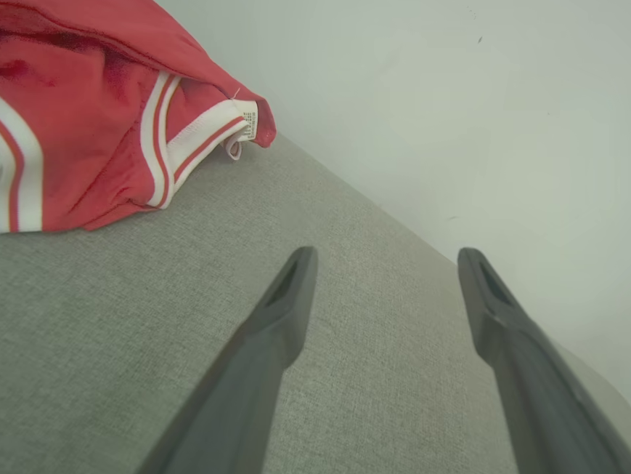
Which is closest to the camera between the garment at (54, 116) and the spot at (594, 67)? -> The garment at (54, 116), I think.
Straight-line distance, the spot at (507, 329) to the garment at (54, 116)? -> It's about 21.3 cm.
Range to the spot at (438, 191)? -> That's 61.3 cm.
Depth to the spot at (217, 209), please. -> Close to 27.7 cm.
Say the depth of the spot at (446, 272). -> 44.1 cm.
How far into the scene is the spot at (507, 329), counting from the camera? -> The spot at (507, 329) sits about 7.0 cm away.
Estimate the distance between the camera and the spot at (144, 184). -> 22.5 cm, roughly.
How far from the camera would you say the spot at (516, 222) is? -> Its depth is about 61.0 cm.
